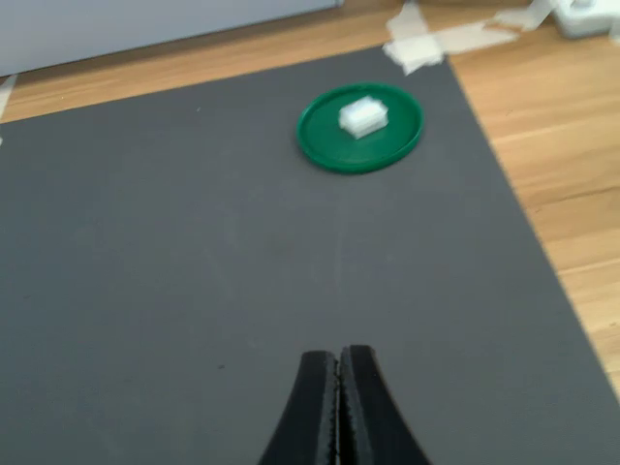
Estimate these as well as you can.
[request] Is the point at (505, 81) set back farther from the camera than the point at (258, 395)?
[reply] yes
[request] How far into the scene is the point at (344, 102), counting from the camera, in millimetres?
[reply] 436
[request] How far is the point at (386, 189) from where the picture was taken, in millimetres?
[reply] 376
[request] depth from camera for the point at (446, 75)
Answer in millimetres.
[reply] 442
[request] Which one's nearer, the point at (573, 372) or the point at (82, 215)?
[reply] point at (573, 372)
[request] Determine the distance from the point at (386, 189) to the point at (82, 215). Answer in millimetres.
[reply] 206
